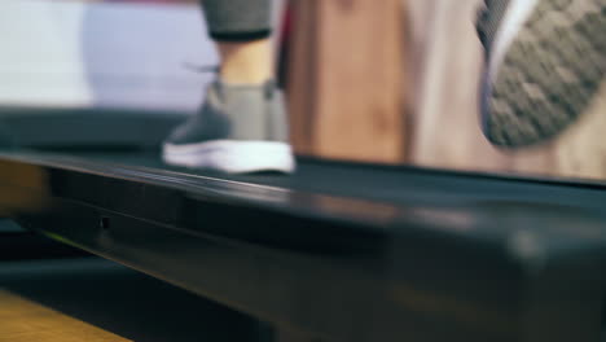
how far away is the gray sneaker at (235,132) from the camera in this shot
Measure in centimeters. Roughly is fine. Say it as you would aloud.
two hundred five centimetres

